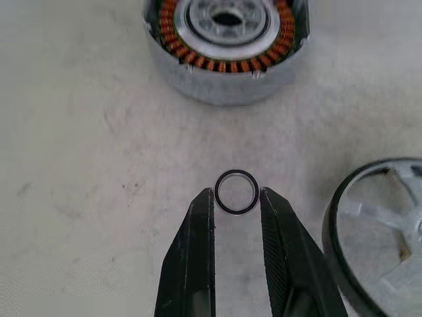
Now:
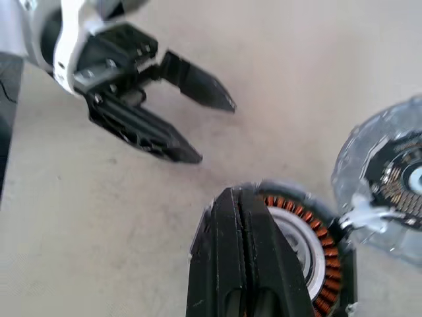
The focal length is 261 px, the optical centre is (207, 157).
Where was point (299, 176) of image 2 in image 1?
out of view
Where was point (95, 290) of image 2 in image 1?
[48, 84]
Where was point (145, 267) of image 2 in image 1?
[99, 61]
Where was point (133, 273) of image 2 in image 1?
[87, 66]
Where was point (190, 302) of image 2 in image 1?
on the gripper
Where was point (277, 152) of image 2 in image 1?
out of view
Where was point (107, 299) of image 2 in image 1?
[63, 88]
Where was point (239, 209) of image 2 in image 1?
on the gripper
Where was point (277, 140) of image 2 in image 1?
out of view
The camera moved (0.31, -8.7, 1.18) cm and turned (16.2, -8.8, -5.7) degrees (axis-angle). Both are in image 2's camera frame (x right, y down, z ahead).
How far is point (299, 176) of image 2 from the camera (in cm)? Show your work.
In image 1: out of view, so can't triangulate
Estimated depth: about 20.3 cm
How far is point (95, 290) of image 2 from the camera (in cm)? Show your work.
In image 1: (48, 84)
Lens distortion: small
Corrected for the turn = (48, 84) rotated by (-16.2, 8.8, 5.7) degrees = (107, 150)
Shift in y = 150 - 290 = -140 px
Pixels from centre = 150 - 157 = -7 px
Depth = (focal length * move down - pixels from centre * move ahead) / shift = (261 * (-8.7) - (-7) * 1.18) / (-140) = (-2270.7 - (-8.26)) / (-140) = -2262.44 / (-140) = 16.2 cm
